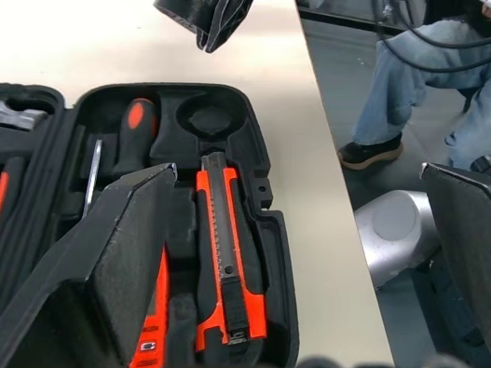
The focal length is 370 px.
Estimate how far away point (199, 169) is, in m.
0.267
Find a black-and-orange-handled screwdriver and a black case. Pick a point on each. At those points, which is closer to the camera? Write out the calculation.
Black-and-orange-handled screwdriver: pixel (138, 130), depth ≈ 27.3 cm
Black case: pixel (205, 118), depth ≈ 30.6 cm
Compare the depths: 27.3 < 30.6
Answer: black-and-orange-handled screwdriver
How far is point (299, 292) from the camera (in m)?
0.229
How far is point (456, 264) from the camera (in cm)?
8.3
